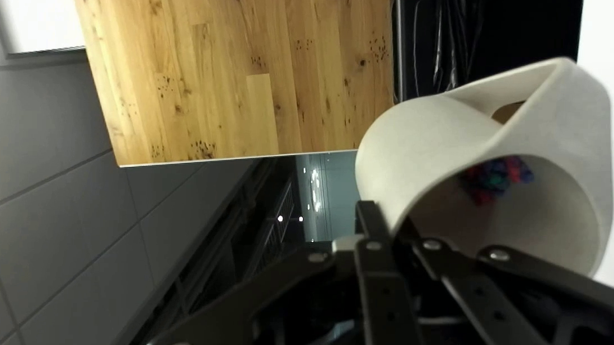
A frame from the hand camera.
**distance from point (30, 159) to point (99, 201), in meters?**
Roughly 0.561 meters in a straight line.

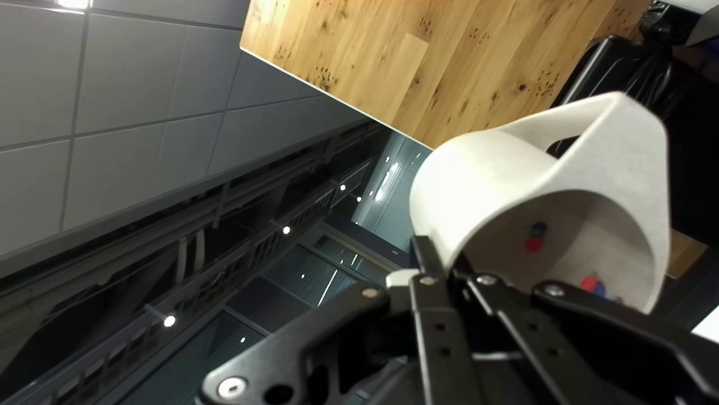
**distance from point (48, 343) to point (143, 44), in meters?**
Roughly 2.367 meters in a straight line.

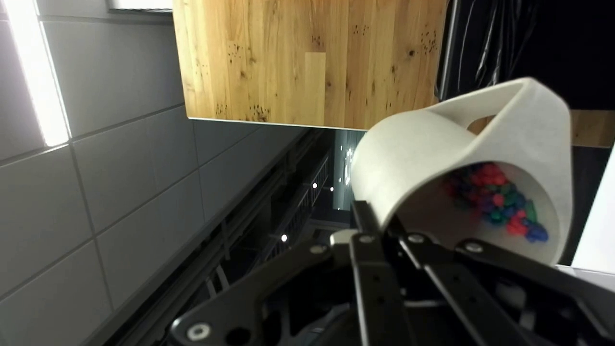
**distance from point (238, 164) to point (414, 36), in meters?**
Roughly 2.459 meters in a straight line.

